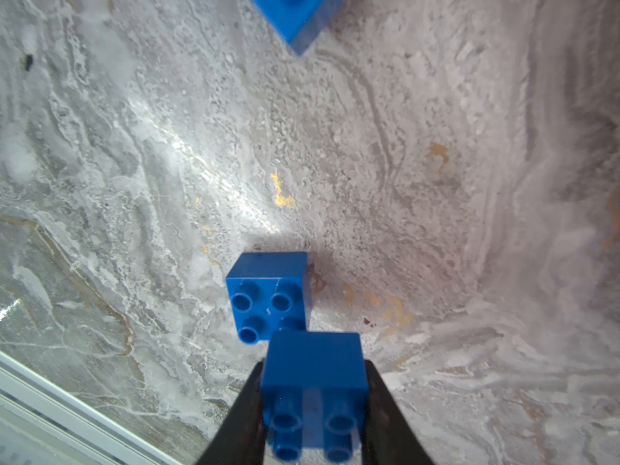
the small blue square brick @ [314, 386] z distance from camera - 7 cm
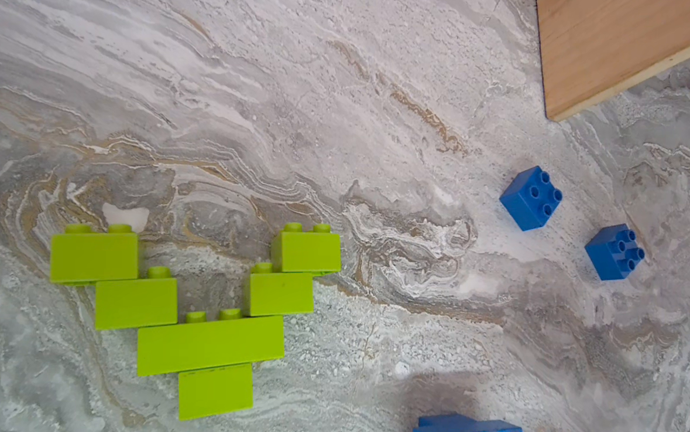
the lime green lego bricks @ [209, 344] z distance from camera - 18 cm
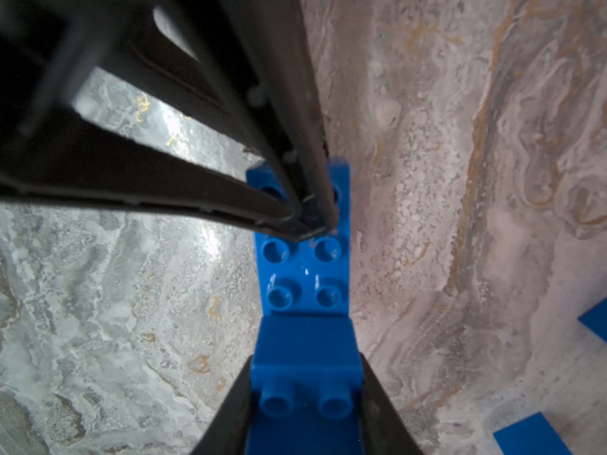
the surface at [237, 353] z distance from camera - 15 cm
